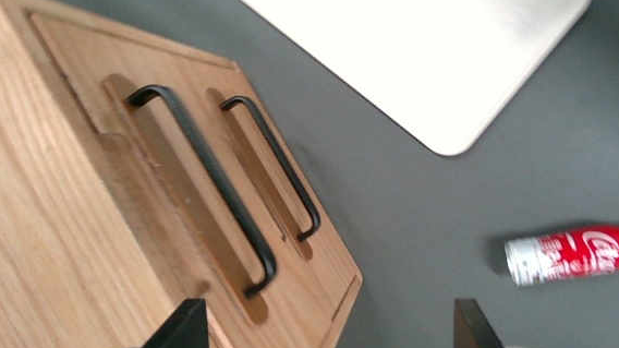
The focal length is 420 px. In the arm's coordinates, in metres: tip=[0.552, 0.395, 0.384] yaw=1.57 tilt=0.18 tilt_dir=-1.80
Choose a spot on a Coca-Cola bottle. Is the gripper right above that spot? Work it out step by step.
Coca-Cola bottle: at (603, 249)
Spot straight below the gripper: (400, 175)
Gap right in the picture ≈ 0.236 m
Gap up in the picture ≈ -0.082 m
Picture right, in the arm's axes = (cos(yaw), sin(yaw)) = (cos(1.57), sin(1.57)) = (0.001, 1.000)
Picture up, in the arm's axes = (-sin(yaw), cos(yaw)) = (-1.000, 0.001)
Move = gap right × picture right + gap up × picture up = 0.236 × (0.001, 1.000) + (-0.082) × (-1.000, 0.001) = (0.082, 0.236) m
Target = tip + move = (0.552, 0.395) + (0.082, 0.236) = (0.634, 0.631) m
Length of the move = √(0.082² + 0.236²) = 0.250 m
Lined up (within 0.02 m)? 0.250 ≥ 0.02, so no
